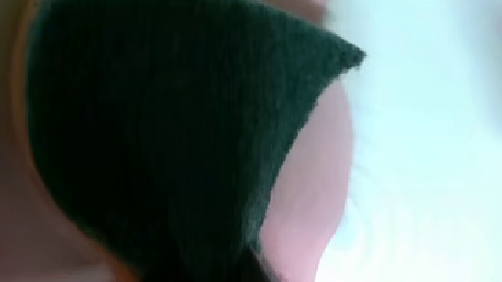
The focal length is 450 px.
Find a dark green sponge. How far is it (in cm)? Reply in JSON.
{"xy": [180, 73], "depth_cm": 8.8}
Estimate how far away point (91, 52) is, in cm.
8.9
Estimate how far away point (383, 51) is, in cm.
11.0
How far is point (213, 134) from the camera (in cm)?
8.8
